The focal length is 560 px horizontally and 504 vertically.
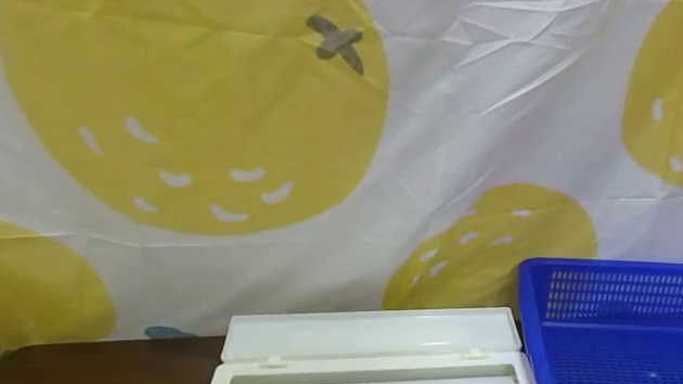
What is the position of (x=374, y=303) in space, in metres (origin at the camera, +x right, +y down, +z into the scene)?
(0.041, 0.158, 0.714)

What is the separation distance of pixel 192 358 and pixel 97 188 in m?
0.28

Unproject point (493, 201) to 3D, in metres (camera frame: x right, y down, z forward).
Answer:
(0.183, 0.011, 0.663)

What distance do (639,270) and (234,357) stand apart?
521 millimetres

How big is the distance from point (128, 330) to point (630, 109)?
0.67m

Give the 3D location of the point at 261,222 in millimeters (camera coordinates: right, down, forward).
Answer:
(-84, 37, 619)

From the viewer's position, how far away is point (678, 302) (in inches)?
27.24

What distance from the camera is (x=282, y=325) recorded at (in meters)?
0.65

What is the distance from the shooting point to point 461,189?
1.993 feet

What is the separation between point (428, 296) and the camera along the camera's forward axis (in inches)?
29.22

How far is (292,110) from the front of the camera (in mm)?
547

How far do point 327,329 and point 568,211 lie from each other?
0.34m

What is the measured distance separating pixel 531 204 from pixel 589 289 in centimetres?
16.9

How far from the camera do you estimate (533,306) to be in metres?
0.62

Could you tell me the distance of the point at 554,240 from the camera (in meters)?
0.70

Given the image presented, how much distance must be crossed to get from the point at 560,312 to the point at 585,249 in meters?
0.10

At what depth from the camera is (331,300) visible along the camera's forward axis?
28.22 inches

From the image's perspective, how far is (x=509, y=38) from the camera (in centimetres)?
51.7
